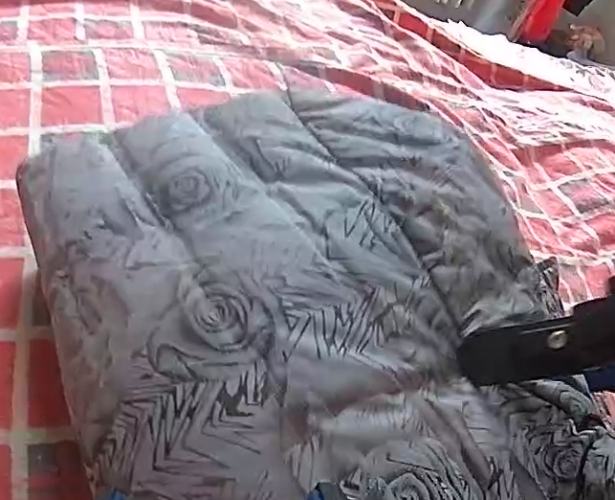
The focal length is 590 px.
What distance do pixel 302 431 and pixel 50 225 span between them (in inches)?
5.01

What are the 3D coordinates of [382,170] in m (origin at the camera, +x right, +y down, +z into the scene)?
(0.031, -0.033, 0.244)

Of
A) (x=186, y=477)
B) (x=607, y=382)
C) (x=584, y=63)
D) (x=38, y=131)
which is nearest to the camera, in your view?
(x=186, y=477)

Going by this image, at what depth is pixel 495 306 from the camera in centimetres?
21.9

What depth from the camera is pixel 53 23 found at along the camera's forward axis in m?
0.43

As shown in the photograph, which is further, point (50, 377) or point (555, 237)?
point (555, 237)

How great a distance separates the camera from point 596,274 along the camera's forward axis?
1.604 feet

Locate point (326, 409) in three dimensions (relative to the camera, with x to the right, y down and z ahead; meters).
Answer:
(0.006, 0.047, 0.171)

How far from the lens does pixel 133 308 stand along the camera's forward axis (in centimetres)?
18.6

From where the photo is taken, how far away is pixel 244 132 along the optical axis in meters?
0.25

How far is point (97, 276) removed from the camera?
0.20m

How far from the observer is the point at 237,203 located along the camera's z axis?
21.8cm

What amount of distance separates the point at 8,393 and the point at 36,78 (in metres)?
0.25

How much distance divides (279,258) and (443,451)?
0.278ft

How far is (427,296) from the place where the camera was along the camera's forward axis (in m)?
0.21

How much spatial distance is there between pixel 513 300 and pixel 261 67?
0.32 m

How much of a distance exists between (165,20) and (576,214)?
1.357 ft

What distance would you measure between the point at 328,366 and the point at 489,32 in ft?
7.99

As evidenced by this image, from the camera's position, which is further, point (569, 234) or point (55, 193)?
point (569, 234)

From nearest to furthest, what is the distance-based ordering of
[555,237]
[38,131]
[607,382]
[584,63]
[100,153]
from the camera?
[607,382] → [100,153] → [38,131] → [555,237] → [584,63]

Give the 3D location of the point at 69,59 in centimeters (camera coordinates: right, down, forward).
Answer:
(-17.0, -14.7, 39.7)

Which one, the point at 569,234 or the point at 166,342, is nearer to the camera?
the point at 166,342

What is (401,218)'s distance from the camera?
0.759 ft
